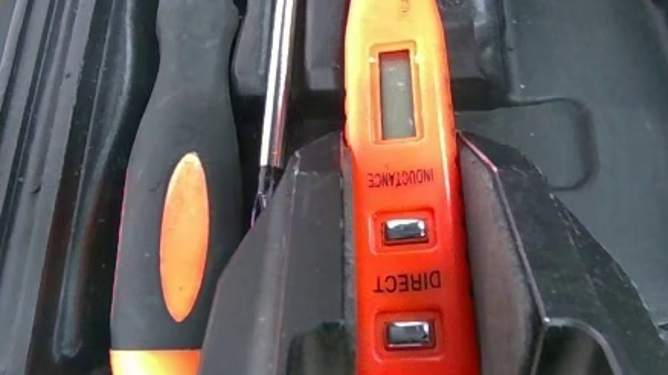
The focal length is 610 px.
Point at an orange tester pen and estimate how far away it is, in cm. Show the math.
Location: (400, 58)
Opposite edges: (345, 114), (452, 109)
Span in the image = √((452 − 345)² + (114 − 109)²) = 107 px
Physical span ≈ 1.6 cm
Depth = focal length × physical span / span in the image = 610 × 1.6 / 107 = 9.1 cm
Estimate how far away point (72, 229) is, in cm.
11.6
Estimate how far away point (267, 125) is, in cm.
12.0
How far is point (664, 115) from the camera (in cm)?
11.8
